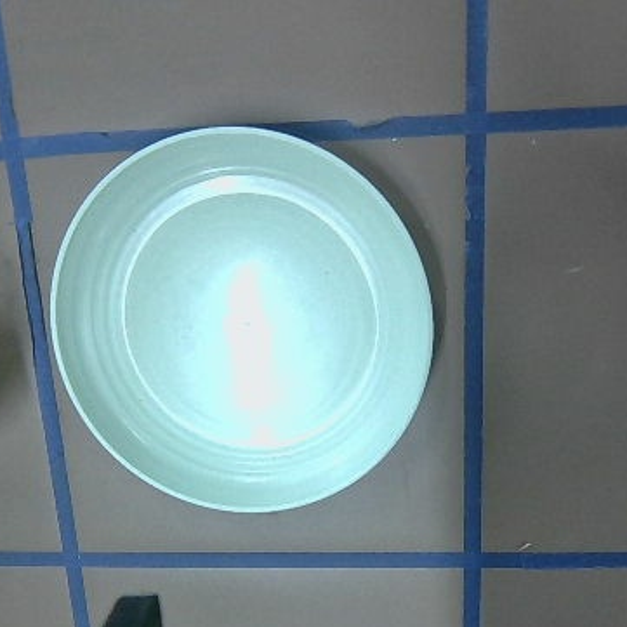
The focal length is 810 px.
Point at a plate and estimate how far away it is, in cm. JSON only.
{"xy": [242, 318], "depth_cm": 43.0}
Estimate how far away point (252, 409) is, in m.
0.442
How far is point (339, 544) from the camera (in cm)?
46.9
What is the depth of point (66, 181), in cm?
42.4
